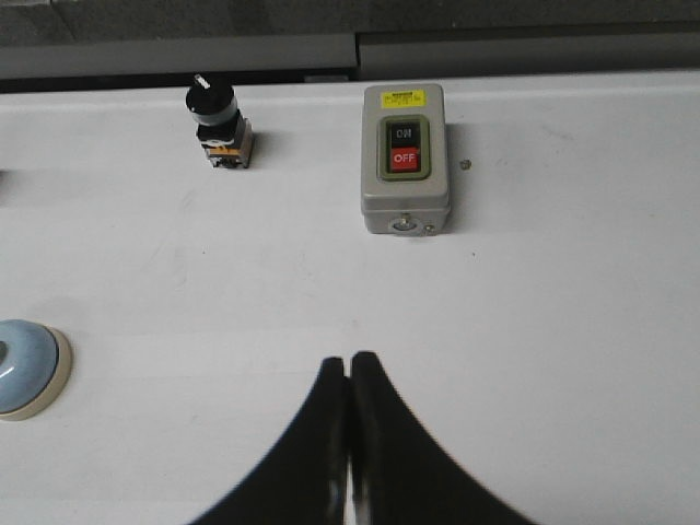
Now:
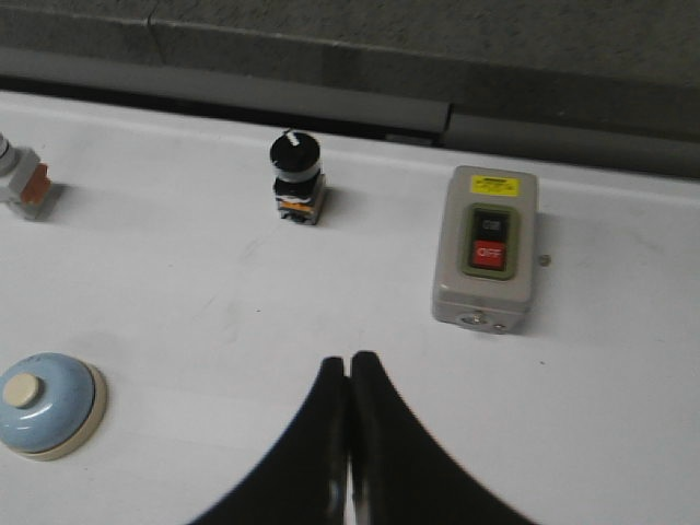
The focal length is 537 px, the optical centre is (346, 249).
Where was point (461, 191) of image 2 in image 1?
[372, 109]
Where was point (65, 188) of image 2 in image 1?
[4, 173]
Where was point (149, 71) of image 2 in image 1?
[63, 50]
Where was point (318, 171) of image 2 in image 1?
[237, 112]
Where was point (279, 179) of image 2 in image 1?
[201, 125]
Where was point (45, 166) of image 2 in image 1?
out of view
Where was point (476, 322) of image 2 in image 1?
[406, 226]
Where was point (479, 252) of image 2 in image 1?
[396, 158]
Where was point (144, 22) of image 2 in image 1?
[47, 2]
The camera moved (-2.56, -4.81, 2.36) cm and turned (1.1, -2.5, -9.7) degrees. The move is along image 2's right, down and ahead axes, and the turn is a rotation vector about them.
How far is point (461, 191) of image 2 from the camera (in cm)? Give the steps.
Match in image 1: (372, 109)
Lens distortion: small
Without the rotation = (372, 109) rotated by (-1.1, 2.5, 9.7) degrees = (418, 128)
Disparity in y = 128 - 191 = -63 px
Pixels from centre = 128 - 249 = -121 px
Depth = (focal length * move down - pixels from centre * move ahead) / disparity = (537 * (-4.81) - (-121) * 2.36) / (-63) = (-2582.97 - (-285.56)) / (-63) = -2297.41 / (-63) = 36.5 cm
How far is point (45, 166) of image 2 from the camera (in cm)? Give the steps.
Match in image 1: out of view, so can't triangulate
Estimated depth ≈ 41.0 cm
